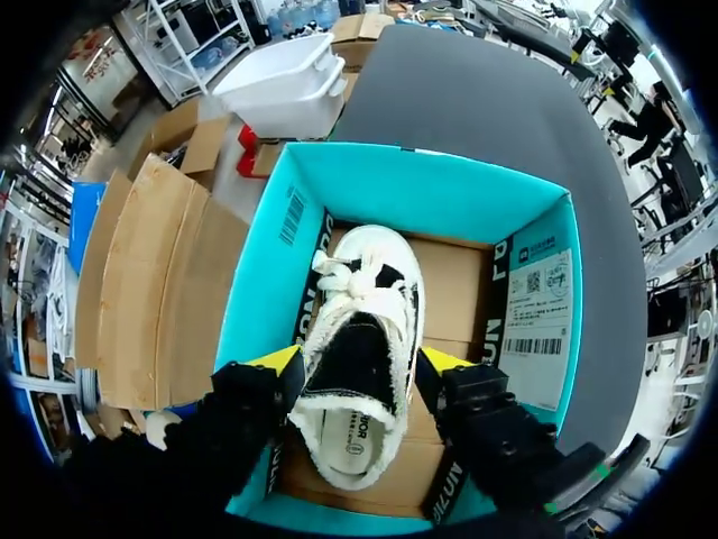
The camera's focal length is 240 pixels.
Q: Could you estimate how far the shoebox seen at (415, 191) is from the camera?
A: ~0.181 meters.
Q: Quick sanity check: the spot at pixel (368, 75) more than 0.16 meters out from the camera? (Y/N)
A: Y.
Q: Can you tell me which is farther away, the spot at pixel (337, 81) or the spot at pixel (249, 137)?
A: The spot at pixel (249, 137).
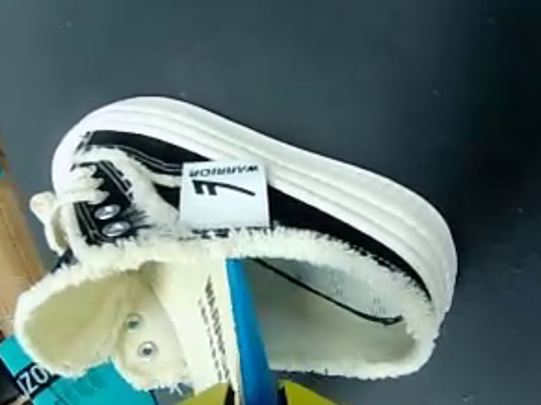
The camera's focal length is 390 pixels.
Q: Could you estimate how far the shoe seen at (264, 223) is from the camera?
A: ~0.143 meters.
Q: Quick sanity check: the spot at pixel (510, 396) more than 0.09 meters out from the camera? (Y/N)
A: Y.
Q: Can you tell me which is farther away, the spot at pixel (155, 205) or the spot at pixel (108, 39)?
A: The spot at pixel (108, 39).
